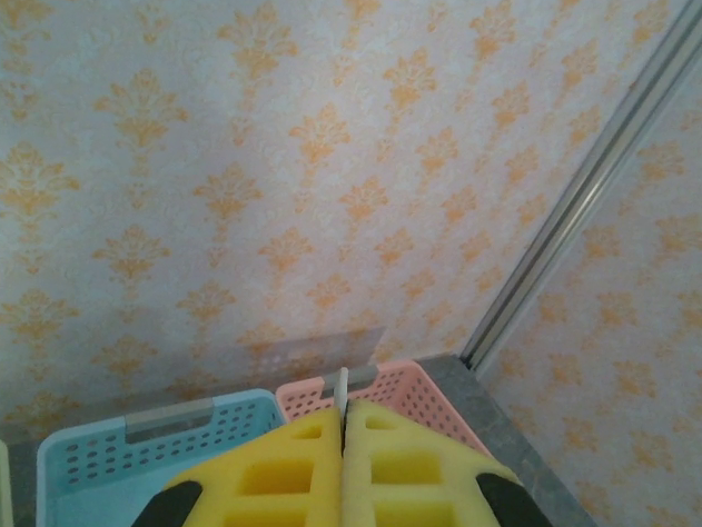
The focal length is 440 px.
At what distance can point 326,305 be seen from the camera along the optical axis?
20.85 inches

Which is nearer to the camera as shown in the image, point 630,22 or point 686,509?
point 630,22

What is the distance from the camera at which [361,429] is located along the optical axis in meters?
0.08

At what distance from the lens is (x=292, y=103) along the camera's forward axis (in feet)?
1.15

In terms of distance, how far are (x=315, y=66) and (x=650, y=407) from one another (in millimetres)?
588

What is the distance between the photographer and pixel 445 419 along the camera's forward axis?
53.8cm

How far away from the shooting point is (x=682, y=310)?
1.767 ft

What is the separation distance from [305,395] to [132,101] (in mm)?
340

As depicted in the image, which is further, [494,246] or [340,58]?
[494,246]

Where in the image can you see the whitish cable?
(343,386)

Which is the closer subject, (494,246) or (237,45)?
(237,45)

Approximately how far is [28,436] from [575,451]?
0.70 m

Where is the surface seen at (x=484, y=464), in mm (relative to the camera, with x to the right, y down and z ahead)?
(20, 30, 66)

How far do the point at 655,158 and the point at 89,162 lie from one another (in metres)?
0.63

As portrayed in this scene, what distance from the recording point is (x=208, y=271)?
0.41 metres

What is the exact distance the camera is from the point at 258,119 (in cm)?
34.6

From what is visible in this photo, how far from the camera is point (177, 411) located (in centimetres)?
41.1

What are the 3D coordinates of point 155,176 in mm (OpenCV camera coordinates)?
(-151, -67, 333)
